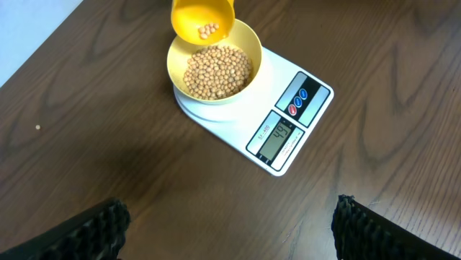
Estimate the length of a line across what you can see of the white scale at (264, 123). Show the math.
Real size ≈ 15.0 cm
Opposite edges: (223, 140), (279, 55)
Size in the image = √((279 - 223)² + (140 - 55)²) = 102 px
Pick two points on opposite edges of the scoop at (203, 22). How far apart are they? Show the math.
Real size ≈ 6.3 cm
Opposite edges: (171, 22), (233, 22)
Size in the image = 233 - 171 = 62 px
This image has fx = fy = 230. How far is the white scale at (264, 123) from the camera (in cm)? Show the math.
Depth = focal length · real size / size in the image = 230 · 15.0 / 102 = 33.8 cm
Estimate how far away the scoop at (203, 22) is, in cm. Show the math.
Depth = focal length · real size / size in the image = 230 · 6.3 / 62 = 23.4 cm
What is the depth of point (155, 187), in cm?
32.6
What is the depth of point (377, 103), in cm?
33.6
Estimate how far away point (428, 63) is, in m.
0.348
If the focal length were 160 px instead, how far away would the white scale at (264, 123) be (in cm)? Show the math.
Depth = focal length · real size / size in the image = 160 · 15.0 / 102 = 23.5 cm
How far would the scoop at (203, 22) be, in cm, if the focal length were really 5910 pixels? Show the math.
Depth = focal length · real size / size in the image = 5910 · 6.3 / 62 = 600.5 cm
